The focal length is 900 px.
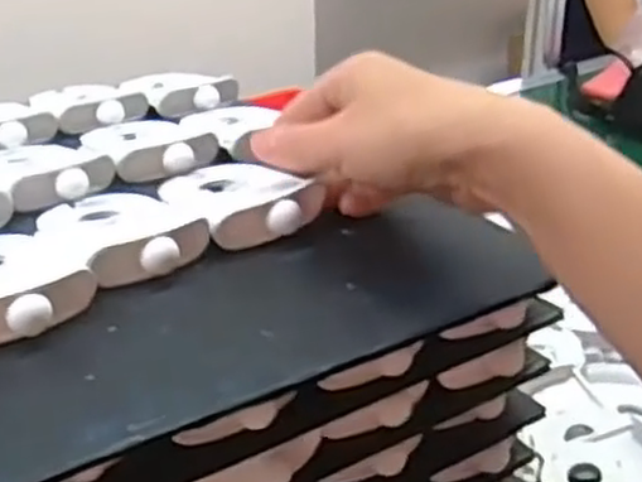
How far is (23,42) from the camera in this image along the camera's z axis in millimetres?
1456

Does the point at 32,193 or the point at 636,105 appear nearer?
the point at 32,193

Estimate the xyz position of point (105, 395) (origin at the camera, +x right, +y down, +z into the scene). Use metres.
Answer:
(-0.072, 0.052, 0.298)

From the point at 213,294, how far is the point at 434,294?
87mm

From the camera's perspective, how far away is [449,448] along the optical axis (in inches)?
16.19

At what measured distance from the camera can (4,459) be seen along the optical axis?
0.875ft

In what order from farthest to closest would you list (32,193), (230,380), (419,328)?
(32,193) → (419,328) → (230,380)

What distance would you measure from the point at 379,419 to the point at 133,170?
0.184 metres

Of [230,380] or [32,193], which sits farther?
[32,193]

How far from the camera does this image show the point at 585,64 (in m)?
1.381

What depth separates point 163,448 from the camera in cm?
30.5

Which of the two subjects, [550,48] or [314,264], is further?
[550,48]

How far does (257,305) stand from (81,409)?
0.086 metres

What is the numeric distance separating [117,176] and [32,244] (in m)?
0.084

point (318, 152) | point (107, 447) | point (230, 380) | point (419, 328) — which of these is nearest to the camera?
point (107, 447)

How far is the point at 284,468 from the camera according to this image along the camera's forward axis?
12.96 inches

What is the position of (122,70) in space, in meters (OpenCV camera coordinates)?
(-0.339, -0.293, 1.524)

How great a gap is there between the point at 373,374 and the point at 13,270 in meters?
0.145

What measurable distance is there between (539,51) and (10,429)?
50.94 inches

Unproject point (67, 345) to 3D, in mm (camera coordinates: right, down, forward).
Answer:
(-93, 38, 327)

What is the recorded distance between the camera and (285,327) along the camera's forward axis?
0.337 metres

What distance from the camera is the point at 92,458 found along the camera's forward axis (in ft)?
0.893

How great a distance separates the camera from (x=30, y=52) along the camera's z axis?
1466mm
